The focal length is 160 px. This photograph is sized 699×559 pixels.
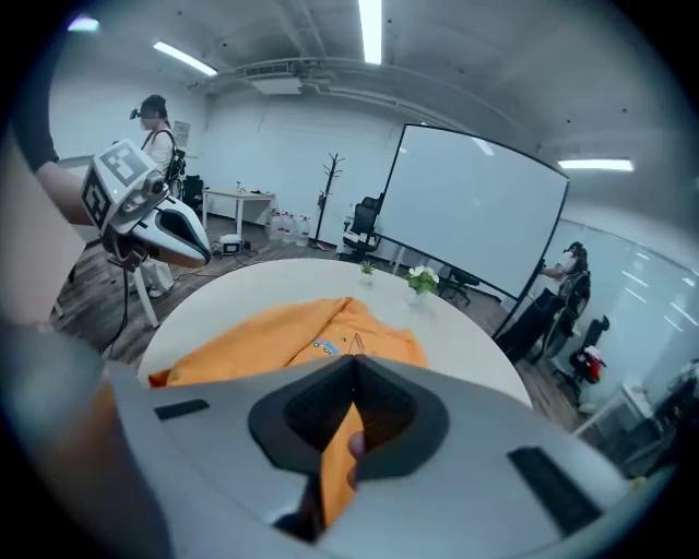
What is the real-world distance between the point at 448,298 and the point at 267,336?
2.96 metres

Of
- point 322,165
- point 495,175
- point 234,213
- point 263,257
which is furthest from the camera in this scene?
point 234,213

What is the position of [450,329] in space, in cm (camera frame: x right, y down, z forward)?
(32.8, 18.9, 50.9)

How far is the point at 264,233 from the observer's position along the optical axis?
3.08 metres

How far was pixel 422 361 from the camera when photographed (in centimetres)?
32.4

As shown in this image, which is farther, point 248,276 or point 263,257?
point 263,257

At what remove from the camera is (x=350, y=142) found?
2505 mm

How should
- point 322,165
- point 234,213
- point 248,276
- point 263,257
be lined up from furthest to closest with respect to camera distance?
point 234,213 → point 322,165 → point 263,257 → point 248,276

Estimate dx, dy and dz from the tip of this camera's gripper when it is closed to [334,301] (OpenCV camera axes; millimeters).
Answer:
(-50, 21, 334)

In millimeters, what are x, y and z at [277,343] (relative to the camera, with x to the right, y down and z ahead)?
(-148, 131, 283)

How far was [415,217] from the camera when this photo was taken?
1.09 meters

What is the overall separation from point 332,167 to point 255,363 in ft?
10.44

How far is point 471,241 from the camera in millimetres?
936

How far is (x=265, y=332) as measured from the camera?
0.29 metres

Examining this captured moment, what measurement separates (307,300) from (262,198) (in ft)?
10.25

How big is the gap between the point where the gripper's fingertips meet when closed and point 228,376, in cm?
23.2

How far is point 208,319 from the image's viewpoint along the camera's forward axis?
0.28 meters

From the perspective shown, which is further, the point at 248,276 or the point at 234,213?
the point at 234,213

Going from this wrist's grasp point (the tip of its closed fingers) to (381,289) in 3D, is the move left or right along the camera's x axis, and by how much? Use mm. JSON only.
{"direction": "right", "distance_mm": 109}

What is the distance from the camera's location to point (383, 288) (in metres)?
0.65

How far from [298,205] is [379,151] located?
1820 millimetres

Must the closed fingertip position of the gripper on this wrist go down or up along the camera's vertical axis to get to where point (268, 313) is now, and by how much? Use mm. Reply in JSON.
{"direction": "down", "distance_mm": 34}

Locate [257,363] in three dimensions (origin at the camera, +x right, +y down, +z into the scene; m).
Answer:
(-0.166, 0.149, 0.233)

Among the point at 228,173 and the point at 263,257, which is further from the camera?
the point at 228,173

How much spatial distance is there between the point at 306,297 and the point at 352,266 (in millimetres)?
346

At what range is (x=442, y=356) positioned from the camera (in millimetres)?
382

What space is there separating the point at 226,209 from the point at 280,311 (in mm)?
4204
